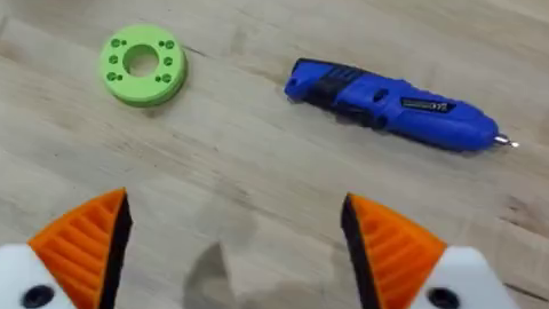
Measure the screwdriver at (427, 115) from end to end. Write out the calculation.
True size ≈ 22.2 cm
Opposite edges: (291, 77), (509, 138)
Apparent size = √((509 - 291)² + (138 - 77)²) = 226 px
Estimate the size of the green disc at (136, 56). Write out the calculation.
True size ≈ 9.2 cm
Opposite edges: (118, 31), (168, 99)
Apparent size = √((168 - 118)² + (99 - 31)²) = 84 px
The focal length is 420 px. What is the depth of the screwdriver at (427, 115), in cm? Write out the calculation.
Distance = focal length · true size / apparent size = 420 · 22.2 / 226 = 41.3 cm
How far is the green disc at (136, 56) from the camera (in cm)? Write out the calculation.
Distance = focal length · true size / apparent size = 420 · 9.2 / 84 = 46.0 cm
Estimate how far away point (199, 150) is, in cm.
43.4
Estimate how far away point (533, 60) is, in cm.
44.6
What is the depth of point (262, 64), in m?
0.453
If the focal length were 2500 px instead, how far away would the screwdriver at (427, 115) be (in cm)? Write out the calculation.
Distance = focal length · true size / apparent size = 2500 · 22.2 / 226 = 245.6 cm
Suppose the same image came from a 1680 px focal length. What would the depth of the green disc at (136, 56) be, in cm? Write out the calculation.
Distance = focal length · true size / apparent size = 1680 · 9.2 / 84 = 184.0 cm
